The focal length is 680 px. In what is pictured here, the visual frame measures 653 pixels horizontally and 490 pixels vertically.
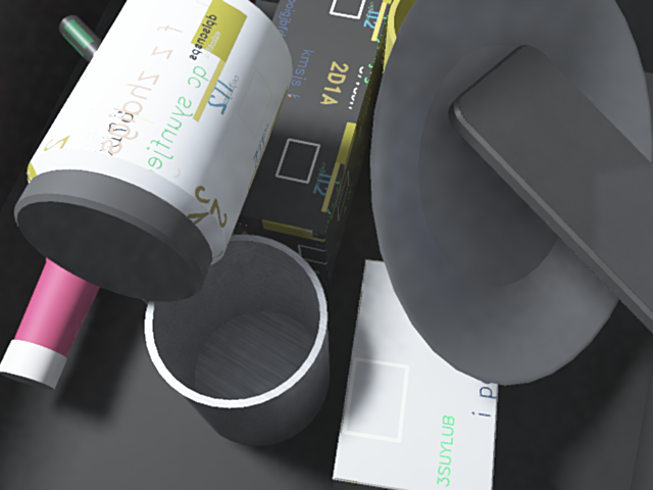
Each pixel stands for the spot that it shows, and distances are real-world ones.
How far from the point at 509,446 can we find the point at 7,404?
290 mm

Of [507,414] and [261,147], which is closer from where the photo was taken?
[261,147]

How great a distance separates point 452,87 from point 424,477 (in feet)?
0.59

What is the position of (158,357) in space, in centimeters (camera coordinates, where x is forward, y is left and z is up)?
(30.0, 7.4, -5.0)

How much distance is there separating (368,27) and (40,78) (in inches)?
8.89

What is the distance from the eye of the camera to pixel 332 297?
422mm

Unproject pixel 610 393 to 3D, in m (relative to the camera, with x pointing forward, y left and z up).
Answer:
(0.394, -0.165, -0.086)

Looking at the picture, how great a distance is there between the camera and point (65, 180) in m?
0.25

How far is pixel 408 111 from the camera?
29.0cm

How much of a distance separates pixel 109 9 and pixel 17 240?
200 mm

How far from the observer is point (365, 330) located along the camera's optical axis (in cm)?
34.2

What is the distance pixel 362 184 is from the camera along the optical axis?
1.496 feet

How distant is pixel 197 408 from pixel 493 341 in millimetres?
144

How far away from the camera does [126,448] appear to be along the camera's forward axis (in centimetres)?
38.5

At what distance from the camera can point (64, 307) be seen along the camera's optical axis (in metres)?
0.37

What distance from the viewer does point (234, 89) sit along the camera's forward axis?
282 mm

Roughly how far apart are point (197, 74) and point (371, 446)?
18.4 centimetres

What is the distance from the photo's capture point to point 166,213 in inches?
9.87

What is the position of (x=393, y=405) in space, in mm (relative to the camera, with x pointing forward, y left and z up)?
(325, -32, -77)
